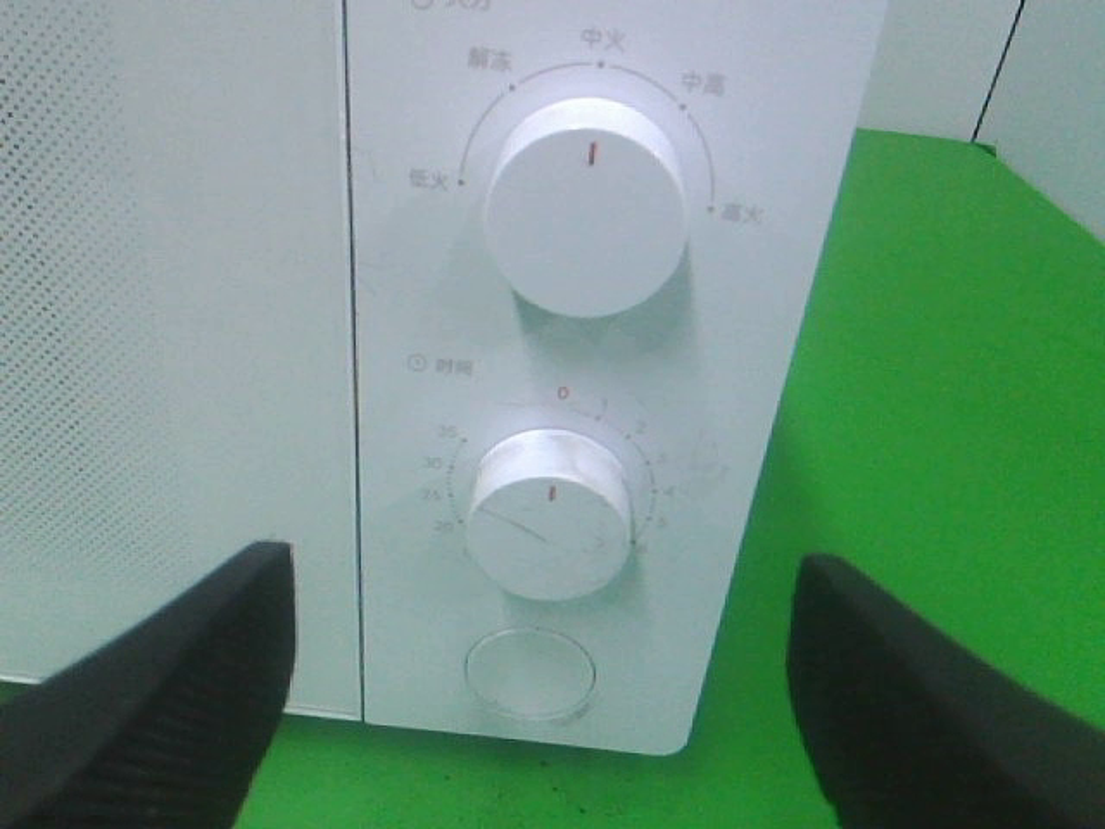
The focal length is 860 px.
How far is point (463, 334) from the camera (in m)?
0.19
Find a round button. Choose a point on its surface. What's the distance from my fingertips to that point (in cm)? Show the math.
Where the fingertips would meet: pixel (554, 606), depth: about 12.0 cm
Round button: pixel (532, 676), depth: about 23.6 cm
Forward = object depth - fingertip depth = 23.6 - 12.0 = 11.6 cm
Right of the fingertips: about -0.6 cm
Down from the fingertips: about 4.9 cm
Distance = sqrt(forward^2 + right^2 + down^2) = sqrt(11.6^2 + (-0.6)^2 + 4.9^2) = 12.6 cm
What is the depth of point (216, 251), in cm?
18.1
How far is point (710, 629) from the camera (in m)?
0.23
